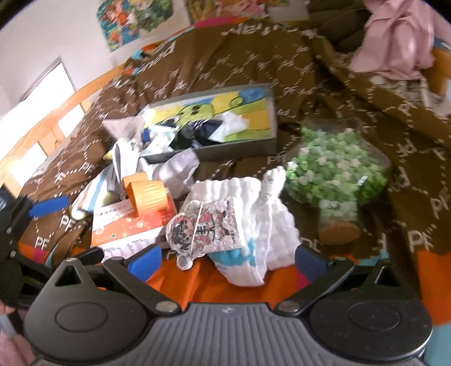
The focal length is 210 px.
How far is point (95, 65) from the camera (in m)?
1.032
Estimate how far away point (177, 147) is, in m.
0.388
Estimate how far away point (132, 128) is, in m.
0.448
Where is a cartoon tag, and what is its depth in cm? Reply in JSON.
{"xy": [203, 228], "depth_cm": 22.3}
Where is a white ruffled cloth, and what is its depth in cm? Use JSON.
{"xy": [267, 214], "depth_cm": 21.2}
